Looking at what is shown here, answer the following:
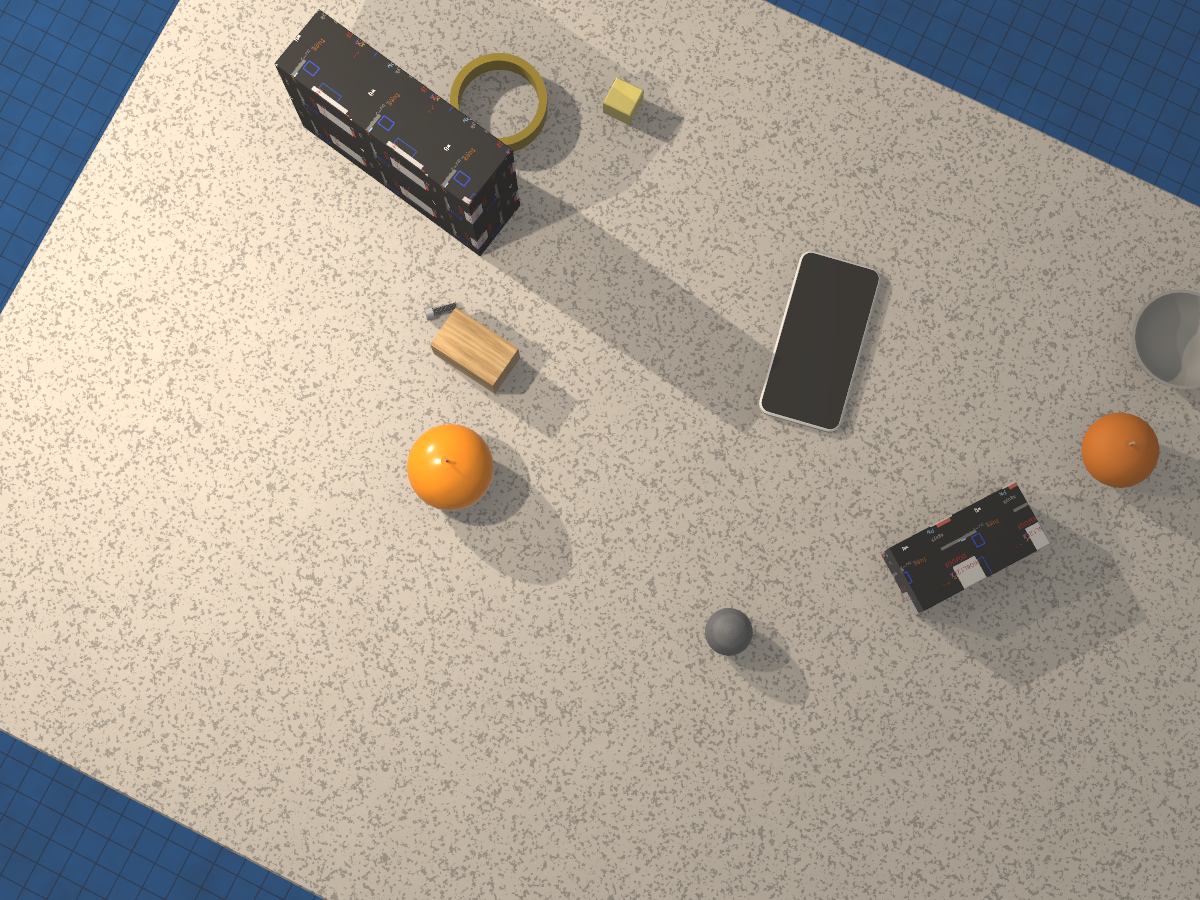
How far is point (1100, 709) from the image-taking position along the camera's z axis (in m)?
1.657

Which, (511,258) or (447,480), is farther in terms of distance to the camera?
(511,258)

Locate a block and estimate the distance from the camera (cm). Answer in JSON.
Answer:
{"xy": [475, 350], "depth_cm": 166.7}

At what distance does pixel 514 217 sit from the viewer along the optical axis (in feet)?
5.675

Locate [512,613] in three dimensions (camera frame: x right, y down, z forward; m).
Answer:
(-0.079, 0.148, 1.669)

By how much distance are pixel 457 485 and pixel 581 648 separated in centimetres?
18.9

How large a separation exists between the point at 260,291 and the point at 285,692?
373 millimetres

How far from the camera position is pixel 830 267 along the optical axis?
67.50 inches

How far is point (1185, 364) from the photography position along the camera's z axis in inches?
67.12

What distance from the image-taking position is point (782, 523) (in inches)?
66.29

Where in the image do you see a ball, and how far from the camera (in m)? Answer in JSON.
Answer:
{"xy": [728, 631], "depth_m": 1.625}

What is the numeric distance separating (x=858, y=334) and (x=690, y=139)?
245 millimetres

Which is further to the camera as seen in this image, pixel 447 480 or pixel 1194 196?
pixel 1194 196

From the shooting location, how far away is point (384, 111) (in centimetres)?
157.4

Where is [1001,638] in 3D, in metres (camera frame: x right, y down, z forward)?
(0.364, 0.171, 1.667)

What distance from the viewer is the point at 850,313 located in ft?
5.602

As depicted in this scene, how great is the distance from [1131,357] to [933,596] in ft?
1.006

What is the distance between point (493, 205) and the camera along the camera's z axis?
1638 millimetres

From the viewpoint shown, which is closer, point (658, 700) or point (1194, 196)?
point (658, 700)
